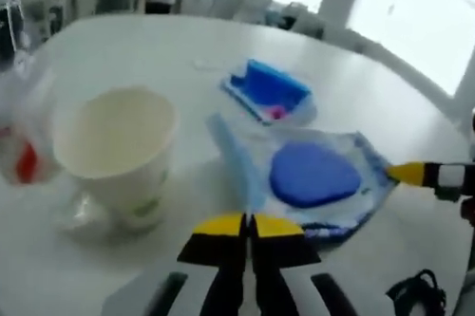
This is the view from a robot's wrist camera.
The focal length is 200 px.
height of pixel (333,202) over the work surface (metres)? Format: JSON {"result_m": 0.029}
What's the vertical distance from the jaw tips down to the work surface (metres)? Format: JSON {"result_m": 0.036}
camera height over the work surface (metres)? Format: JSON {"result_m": 0.150}
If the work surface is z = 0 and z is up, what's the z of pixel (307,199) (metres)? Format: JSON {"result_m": 0.034}
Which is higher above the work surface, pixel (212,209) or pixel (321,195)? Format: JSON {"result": "pixel (321,195)"}
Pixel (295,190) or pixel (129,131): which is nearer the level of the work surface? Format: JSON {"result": "pixel (295,190)"}
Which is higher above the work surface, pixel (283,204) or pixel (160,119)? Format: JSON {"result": "pixel (160,119)"}
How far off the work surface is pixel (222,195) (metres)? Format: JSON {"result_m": 0.000}
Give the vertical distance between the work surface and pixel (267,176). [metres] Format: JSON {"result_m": 0.030}
